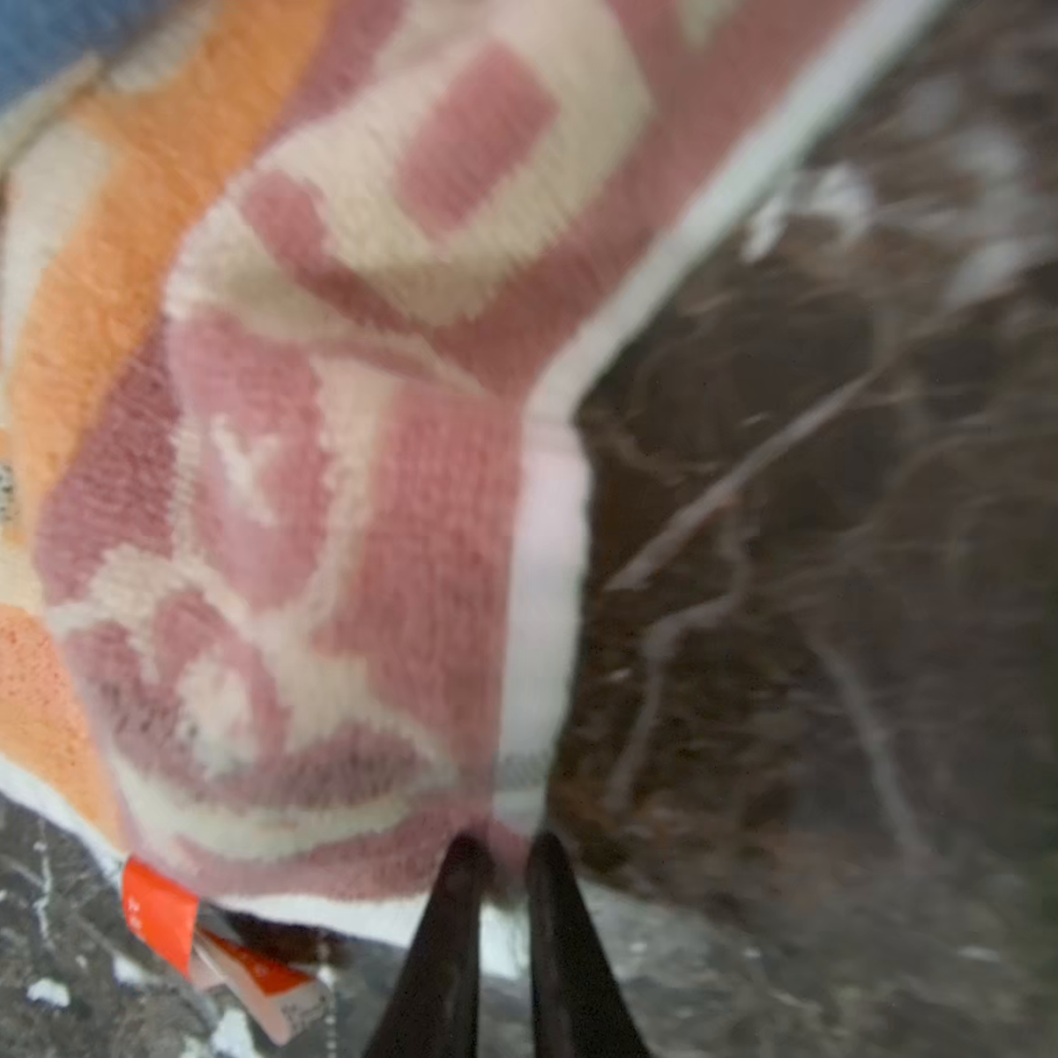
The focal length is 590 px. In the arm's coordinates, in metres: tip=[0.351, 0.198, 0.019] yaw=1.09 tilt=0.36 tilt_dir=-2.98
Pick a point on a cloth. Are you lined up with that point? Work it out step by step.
Cloth: at (180, 512)
Where the gripper would land: (497, 865)
Error right in the picture: about -0.040 m
Error up in the picture: about 0.055 m
Picture right, in the arm's axes = (cos(yaw), sin(yaw)) = (cos(1.09), sin(1.09)) = (0.462, 0.887)
Picture up, in the arm's axes = (-sin(yaw), cos(yaw)) = (-0.887, 0.462)
Move = error right * picture right + error up * picture up = -0.040 * (0.462, 0.887) + 0.055 * (-0.887, 0.462) = (-0.067, -0.010) m
Goal = tip + move = (0.351, 0.198) + (-0.067, -0.010) = (0.284, 0.188) m
Distance to move = sqrt((-0.067)^2 + (-0.010)^2) = 0.068 m
Lined up (within 0.02 m)? 0.068 >= 0.02, so no
